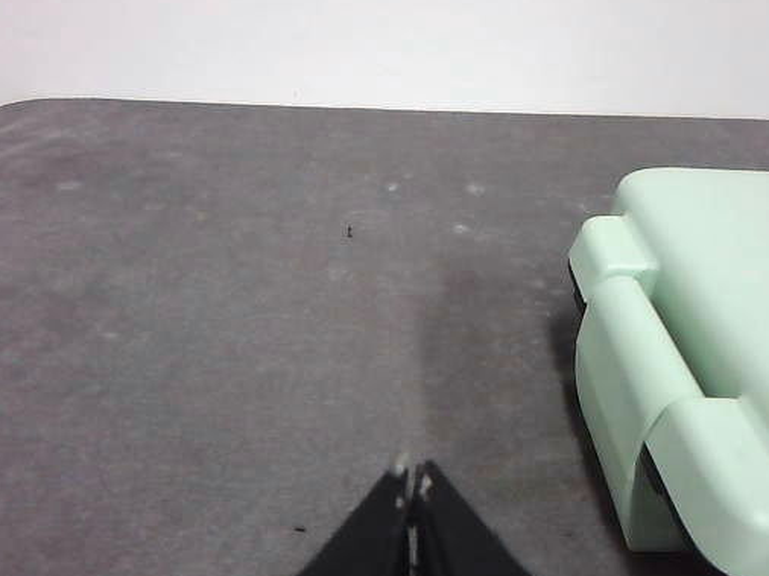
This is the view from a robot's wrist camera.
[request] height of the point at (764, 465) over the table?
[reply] 8.0 centimetres
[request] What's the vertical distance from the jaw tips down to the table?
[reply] 11.4 centimetres
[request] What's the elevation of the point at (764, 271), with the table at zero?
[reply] 8.8 centimetres
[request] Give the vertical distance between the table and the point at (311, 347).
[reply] 0.0 centimetres
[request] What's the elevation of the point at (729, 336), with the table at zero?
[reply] 8.5 centimetres
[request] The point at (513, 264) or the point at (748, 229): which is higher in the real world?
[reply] The point at (748, 229)
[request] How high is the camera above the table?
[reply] 20.7 centimetres
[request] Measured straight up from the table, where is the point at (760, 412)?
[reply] 8.2 centimetres
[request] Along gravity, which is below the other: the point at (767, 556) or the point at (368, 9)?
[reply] The point at (767, 556)
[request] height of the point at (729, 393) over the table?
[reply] 7.7 centimetres
